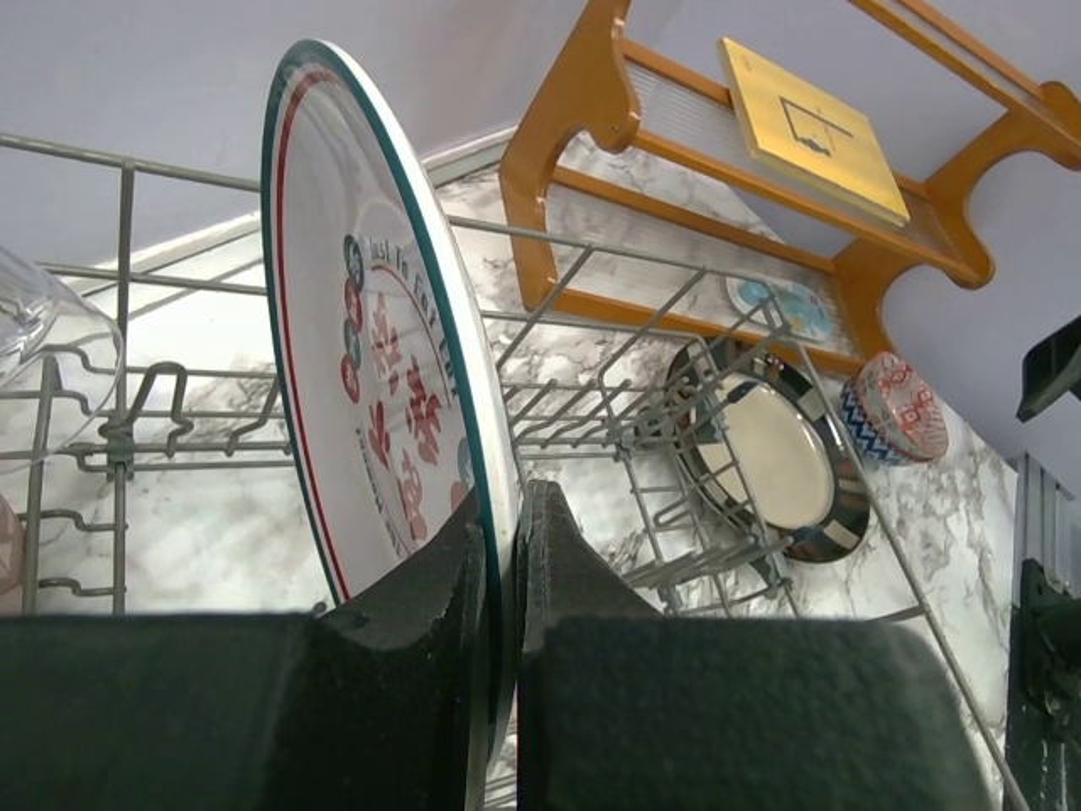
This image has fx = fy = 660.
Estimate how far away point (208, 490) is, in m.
0.36
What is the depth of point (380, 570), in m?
0.21
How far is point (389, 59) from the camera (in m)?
0.47
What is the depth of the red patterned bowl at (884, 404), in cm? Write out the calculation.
Actual span ≈ 12.0 cm
Edge pixels: (865, 366), (943, 454)
Apparent span = √((943 - 865)² + (454 - 366)²) = 118 px
Depth = focal length · actual span / apparent span = 660 · 12.0 / 118 = 67.1 cm
